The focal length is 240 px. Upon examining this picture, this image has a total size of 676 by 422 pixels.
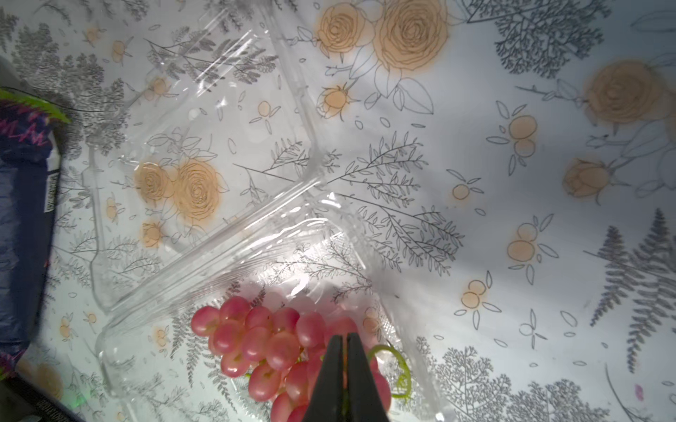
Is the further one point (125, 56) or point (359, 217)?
point (125, 56)

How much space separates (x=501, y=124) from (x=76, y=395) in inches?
16.23

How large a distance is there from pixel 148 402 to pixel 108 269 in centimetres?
11.4

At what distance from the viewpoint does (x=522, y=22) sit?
12.1 cm

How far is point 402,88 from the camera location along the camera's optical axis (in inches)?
5.39

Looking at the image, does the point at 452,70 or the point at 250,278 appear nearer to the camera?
the point at 452,70

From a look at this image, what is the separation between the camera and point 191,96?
0.17 meters

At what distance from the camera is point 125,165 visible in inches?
7.48

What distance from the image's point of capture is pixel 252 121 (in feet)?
0.53

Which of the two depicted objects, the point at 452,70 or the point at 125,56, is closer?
the point at 452,70

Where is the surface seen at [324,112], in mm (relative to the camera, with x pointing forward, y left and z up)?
(149, 10, 59)

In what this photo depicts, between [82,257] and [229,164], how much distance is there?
171 mm

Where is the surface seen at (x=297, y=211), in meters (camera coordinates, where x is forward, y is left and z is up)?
(0.158, 0.029, 0.001)

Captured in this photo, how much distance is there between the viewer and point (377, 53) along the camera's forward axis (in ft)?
0.45

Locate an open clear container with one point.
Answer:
(146, 347)

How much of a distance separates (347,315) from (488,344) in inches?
3.30

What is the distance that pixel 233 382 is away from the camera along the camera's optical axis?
0.598 ft

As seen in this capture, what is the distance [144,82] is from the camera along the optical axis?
0.18 m
